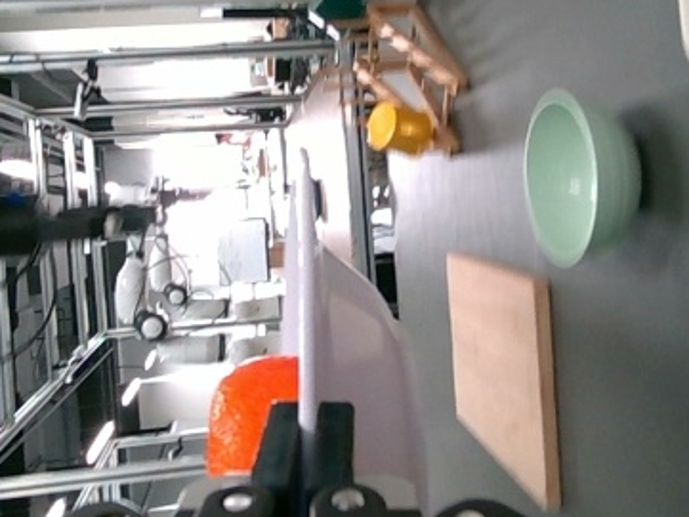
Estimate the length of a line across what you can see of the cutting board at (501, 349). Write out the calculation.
Real size ~ 24.4 cm
Edge pixels: (496, 266), (510, 474)
Apparent size = sqrt((510 - 496)**2 + (474 - 266)**2) = 208 px
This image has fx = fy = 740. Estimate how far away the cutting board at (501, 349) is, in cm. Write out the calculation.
Depth = focal length * real size / apparent size = 740 * 24.4 / 208 = 86.8 cm
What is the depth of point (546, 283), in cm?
76.1
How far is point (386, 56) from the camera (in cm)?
118.5
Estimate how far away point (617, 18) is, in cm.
58.9
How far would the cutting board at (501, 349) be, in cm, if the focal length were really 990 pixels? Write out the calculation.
Depth = focal length * real size / apparent size = 990 * 24.4 / 208 = 116.1 cm
